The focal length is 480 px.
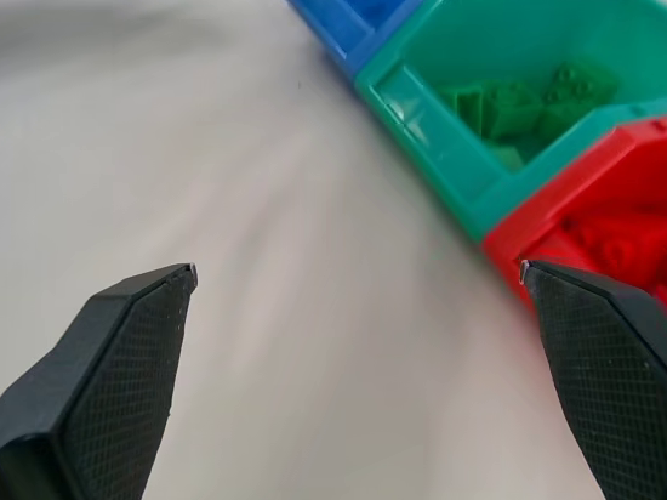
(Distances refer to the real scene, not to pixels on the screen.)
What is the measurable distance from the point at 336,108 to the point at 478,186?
4.38 inches

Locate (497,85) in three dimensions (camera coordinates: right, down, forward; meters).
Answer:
(0.099, -0.099, 0.284)

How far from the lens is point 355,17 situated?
0.27 m

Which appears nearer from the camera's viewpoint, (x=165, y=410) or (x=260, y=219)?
(x=165, y=410)

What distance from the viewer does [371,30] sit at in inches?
10.33

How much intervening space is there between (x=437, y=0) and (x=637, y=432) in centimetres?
23.0

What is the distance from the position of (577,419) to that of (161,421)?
70 mm

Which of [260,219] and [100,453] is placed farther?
[260,219]

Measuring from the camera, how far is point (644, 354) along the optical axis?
64 millimetres

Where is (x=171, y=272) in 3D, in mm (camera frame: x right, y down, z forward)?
(-31, 4, 92)

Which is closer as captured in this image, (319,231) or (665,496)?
(665,496)

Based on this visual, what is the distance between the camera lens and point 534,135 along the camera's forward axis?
285 mm

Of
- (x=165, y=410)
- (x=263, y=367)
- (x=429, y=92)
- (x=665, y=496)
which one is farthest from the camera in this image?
(x=429, y=92)

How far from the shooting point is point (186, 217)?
8.78 inches

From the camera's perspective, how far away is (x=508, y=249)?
0.646 ft

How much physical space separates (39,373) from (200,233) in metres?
0.16

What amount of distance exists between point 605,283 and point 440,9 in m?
0.21

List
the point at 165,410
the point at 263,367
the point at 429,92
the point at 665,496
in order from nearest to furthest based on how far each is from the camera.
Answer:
the point at 665,496, the point at 165,410, the point at 263,367, the point at 429,92

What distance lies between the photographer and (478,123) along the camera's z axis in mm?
264

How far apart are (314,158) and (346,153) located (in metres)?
0.02

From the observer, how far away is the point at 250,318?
0.19 meters

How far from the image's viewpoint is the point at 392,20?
0.26 meters

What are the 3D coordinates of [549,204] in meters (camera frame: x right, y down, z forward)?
(0.086, -0.018, 0.188)
